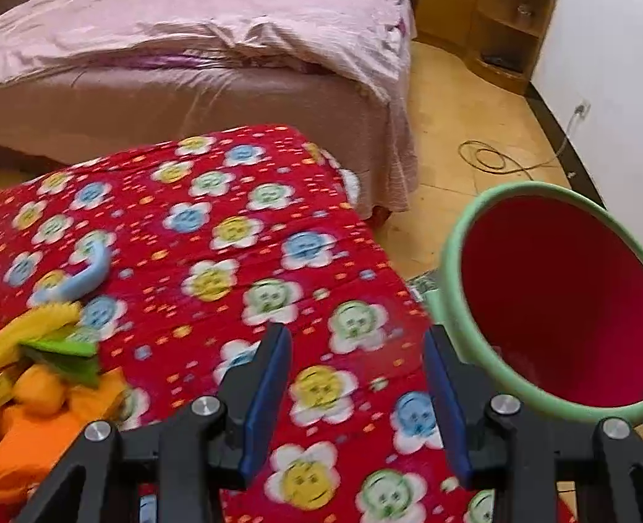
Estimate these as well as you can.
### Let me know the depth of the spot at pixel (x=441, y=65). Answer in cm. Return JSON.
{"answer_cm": 228.1}

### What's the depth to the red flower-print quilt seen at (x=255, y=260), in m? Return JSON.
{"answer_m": 0.274}

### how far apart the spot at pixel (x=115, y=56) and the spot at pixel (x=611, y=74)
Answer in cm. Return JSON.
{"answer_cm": 180.1}

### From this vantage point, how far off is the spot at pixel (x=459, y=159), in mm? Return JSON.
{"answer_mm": 1456}

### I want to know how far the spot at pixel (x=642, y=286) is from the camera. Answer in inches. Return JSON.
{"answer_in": 11.2}

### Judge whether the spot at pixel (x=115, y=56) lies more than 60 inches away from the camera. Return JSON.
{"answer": false}

